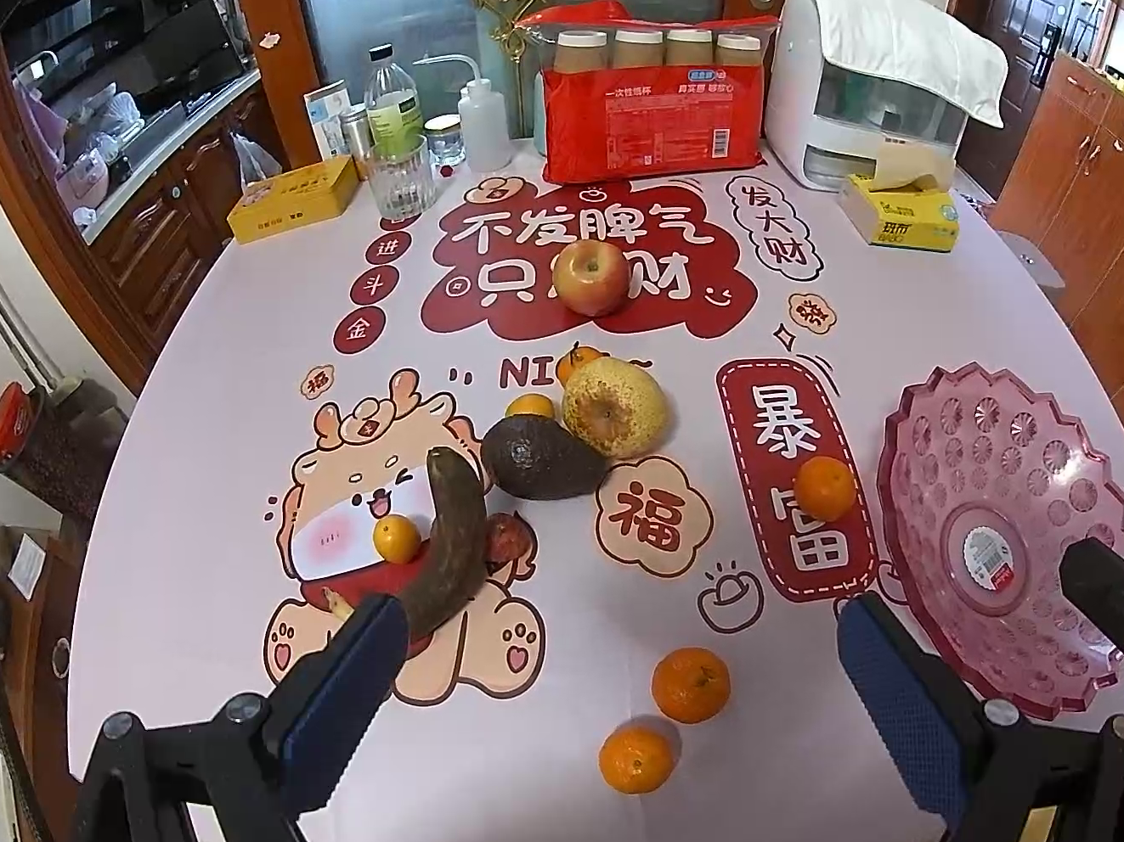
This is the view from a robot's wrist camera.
If you pull the yellow tissue box at <306, 195> toward the centre of the photo, on which side of it are you, left or right?

right

To make the centring error on the yellow tissue box at <306, 195> worse, should the camera be rotated left or right?

right

From the viewpoint of someone looking back toward the camera, is the pink scalloped fruit plate at <991, 483> on their left or right?

left

Which way, right or left, should you tell someone standing behind the camera and facing the same way to turn so the pink scalloped fruit plate at <991, 483> is straight ahead?

right

